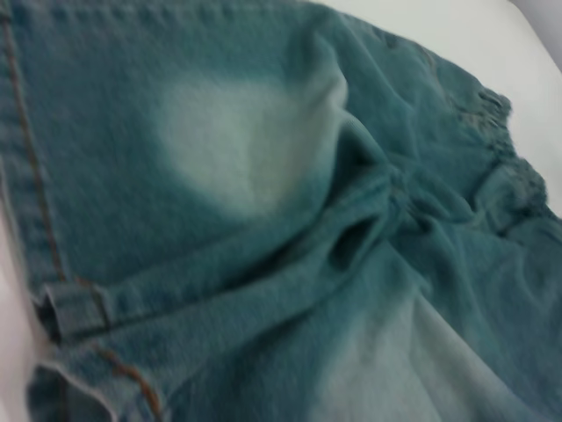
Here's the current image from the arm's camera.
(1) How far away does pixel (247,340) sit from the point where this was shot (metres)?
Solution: Depth: 0.222 m.
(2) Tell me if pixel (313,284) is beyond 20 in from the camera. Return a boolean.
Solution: False
